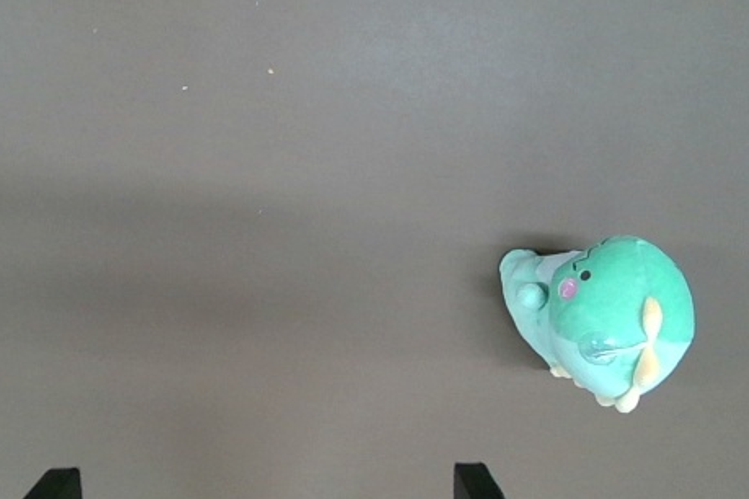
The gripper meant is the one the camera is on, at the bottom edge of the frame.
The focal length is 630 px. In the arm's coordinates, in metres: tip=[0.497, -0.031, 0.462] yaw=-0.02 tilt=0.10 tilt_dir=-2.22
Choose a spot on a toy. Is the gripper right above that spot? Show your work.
Toy: at (606, 310)
Where the gripper would land: (321, 216)
Gap right in the picture ≈ 0.212 m
Gap up in the picture ≈ -0.046 m
Picture right, in the arm's axes = (cos(yaw), sin(yaw)) = (cos(-0.02), sin(-0.02)) = (1.000, -0.020)
Picture up, in the arm's axes = (-sin(yaw), cos(yaw)) = (0.020, 1.000)
Move = gap right × picture right + gap up × picture up = 0.212 × (1.000, -0.020) + (-0.046) × (0.020, 1.000) = (0.211, -0.050) m
Target = tip + move = (0.497, -0.031) + (0.211, -0.050) = (0.708, -0.081) m
Length of the move = √(0.211² + (-0.050)²) = 0.217 m
Lined up (within 0.02 m)? 0.217 ≥ 0.02, so no
